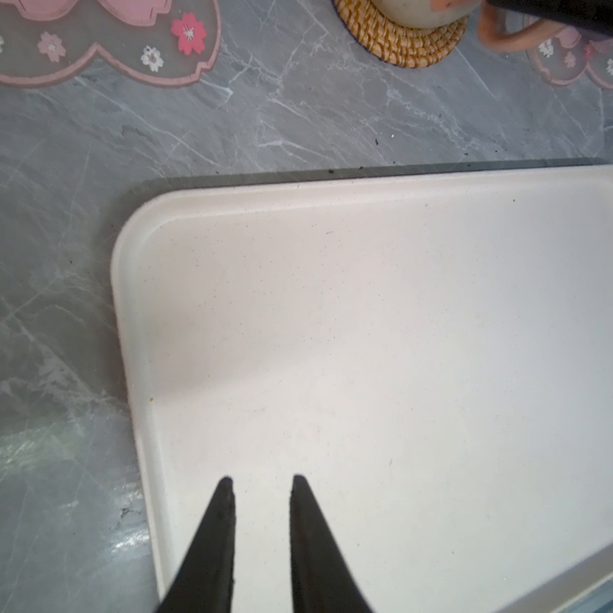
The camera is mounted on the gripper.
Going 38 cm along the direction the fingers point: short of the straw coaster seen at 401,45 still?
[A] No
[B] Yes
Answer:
A
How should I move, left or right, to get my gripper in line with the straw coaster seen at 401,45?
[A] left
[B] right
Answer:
B
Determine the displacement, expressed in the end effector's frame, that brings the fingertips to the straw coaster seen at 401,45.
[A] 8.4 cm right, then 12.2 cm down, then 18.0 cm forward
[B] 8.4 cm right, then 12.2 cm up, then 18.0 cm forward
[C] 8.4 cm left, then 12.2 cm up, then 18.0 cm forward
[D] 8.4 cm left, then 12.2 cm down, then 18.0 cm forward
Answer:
B
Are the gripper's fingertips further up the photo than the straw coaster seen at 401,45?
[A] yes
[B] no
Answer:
B
